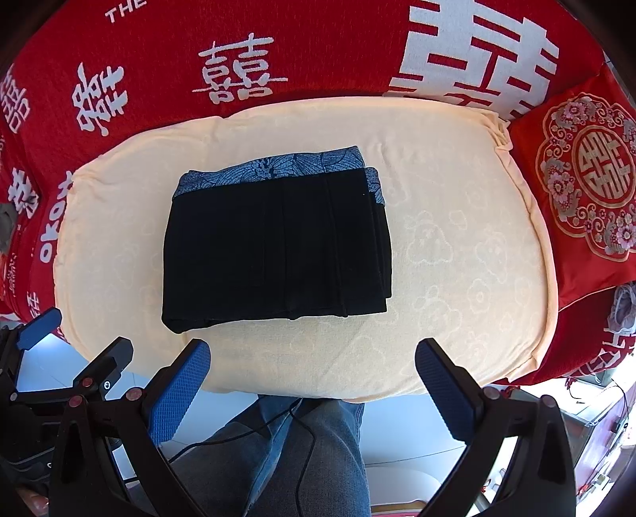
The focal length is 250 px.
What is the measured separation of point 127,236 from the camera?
0.362m

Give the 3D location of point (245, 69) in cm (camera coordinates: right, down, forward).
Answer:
(-11.8, -34.7, 30.4)

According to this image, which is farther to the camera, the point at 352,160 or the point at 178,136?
the point at 178,136

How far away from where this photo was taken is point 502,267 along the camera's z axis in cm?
30.8

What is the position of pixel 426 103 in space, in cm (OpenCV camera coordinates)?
(21.6, -32.0, 35.2)

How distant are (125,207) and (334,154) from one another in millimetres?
417

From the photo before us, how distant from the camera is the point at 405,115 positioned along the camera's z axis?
0.356 m

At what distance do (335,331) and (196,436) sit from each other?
98.1 cm

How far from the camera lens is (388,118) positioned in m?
0.357

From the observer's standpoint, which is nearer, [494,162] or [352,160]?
[352,160]

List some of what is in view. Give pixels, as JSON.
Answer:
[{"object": "red embroidered pillow", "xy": [588, 179]}]

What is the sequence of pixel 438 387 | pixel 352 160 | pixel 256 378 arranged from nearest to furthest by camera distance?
pixel 438 387, pixel 352 160, pixel 256 378

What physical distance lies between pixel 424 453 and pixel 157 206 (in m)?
1.260

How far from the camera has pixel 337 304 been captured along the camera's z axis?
0.247 meters

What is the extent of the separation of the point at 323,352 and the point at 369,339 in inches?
2.52

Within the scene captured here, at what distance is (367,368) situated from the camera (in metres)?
0.310

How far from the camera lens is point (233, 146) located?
38.2cm

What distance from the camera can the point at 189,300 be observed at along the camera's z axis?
256 millimetres
